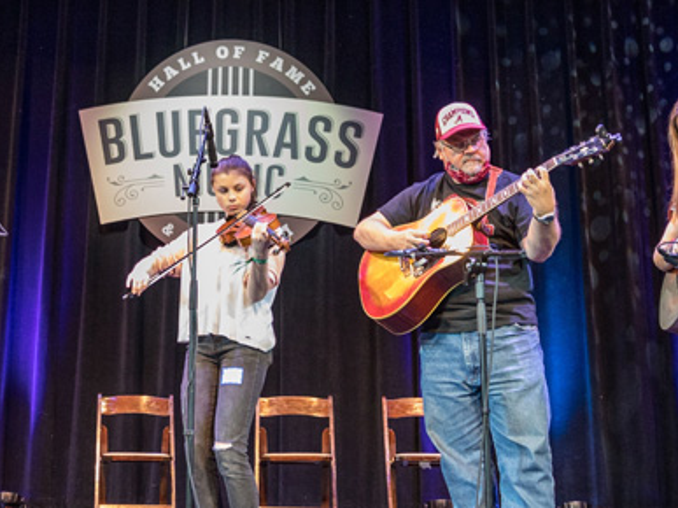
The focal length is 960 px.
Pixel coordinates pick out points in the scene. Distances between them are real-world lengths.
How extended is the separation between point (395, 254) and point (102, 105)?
3275 mm

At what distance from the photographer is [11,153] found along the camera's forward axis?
5905 mm

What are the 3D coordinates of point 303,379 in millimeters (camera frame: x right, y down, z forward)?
(-216, 766, 5889)

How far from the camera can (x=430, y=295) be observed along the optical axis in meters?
3.69

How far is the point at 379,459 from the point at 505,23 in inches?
114

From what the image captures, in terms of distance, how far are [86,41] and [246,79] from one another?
42.8 inches

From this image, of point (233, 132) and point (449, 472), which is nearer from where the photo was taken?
point (449, 472)

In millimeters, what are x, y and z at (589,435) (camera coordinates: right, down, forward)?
(1464, 1065, 5794)

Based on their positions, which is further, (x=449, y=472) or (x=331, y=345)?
(x=331, y=345)

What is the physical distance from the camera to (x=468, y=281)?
3.34 m

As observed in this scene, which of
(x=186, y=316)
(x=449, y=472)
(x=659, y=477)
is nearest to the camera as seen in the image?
(x=449, y=472)

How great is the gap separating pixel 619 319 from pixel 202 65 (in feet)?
9.96

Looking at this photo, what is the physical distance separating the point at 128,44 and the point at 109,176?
3.00 feet

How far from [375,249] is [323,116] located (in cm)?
237

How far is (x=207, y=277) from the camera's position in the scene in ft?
13.8

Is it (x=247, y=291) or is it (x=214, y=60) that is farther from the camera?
(x=214, y=60)

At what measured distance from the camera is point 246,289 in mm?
4102

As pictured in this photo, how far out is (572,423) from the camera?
586 centimetres

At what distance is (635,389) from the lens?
588cm

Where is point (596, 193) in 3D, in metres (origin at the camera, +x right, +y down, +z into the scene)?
(1.60, -0.38, 6.16)

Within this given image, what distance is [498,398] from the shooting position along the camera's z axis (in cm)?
346

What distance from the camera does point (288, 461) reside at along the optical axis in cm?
524

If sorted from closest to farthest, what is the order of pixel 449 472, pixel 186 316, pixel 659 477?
pixel 449 472 → pixel 186 316 → pixel 659 477
